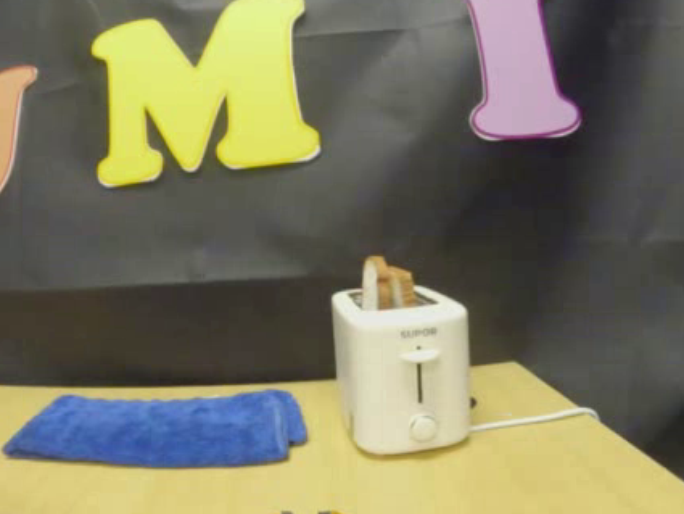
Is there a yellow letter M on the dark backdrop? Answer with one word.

Yes

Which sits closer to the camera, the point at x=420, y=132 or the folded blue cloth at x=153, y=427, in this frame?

folded blue cloth at x=153, y=427

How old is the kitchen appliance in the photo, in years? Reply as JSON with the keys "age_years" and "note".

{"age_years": null, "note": "The appliance's age can't be told from the photo."}

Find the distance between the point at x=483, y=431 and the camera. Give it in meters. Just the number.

0.512

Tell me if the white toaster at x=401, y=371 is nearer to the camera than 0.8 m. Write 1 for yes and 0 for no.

1

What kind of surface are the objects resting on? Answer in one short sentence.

They are resting on a light, yellowish wood-coloured tabletop.

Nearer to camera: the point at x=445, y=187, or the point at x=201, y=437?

point at x=201, y=437

